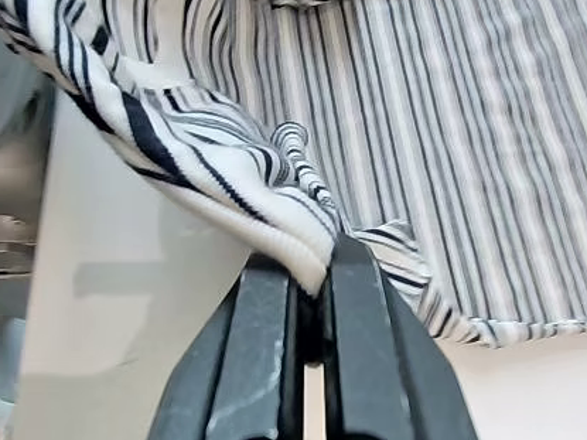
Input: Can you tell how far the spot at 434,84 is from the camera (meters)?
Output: 0.283 m or so.
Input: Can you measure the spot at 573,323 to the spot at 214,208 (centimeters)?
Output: Best guess: 24.4 cm.
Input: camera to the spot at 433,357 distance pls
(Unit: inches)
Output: About 2.5 in from the camera.
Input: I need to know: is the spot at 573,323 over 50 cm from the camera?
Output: No
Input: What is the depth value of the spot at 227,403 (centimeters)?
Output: Somewhere near 5.8 cm.
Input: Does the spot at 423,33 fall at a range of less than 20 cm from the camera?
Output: No
